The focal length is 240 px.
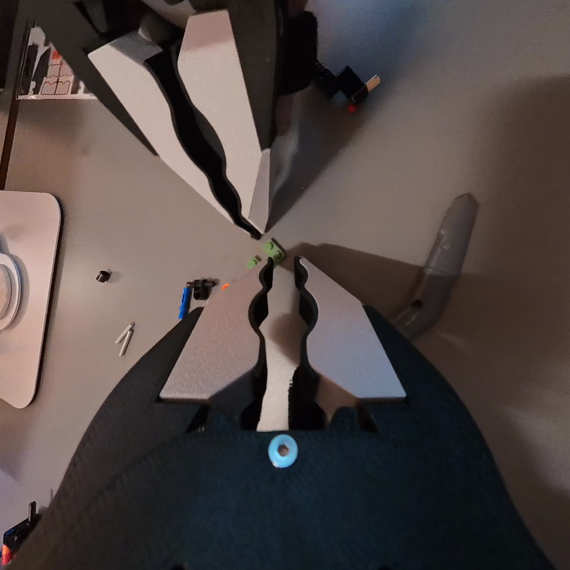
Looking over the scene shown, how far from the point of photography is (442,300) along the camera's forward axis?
0.394 ft

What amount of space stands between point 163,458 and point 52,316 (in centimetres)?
28.6

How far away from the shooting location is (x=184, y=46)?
0.08m

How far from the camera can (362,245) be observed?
5.54 inches

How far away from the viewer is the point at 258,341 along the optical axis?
0.260 ft

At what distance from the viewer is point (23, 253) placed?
10.21 inches

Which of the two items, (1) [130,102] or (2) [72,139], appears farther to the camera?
(2) [72,139]

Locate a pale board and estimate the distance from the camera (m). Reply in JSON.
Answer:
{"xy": [31, 293], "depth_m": 0.250}

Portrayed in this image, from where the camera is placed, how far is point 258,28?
0.228ft

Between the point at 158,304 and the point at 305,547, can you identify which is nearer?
the point at 305,547

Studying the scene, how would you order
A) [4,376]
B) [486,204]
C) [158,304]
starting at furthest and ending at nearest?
[4,376], [158,304], [486,204]

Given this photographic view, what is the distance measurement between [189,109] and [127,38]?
0.089 ft

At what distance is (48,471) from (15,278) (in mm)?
198

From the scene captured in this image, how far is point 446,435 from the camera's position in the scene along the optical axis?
0.06 m

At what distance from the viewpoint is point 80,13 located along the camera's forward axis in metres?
0.08

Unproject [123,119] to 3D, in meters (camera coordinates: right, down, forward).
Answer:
(-0.074, -0.075, 0.109)

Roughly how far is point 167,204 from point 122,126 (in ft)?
0.31

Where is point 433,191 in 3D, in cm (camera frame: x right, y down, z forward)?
(8.0, -5.0, 12.9)
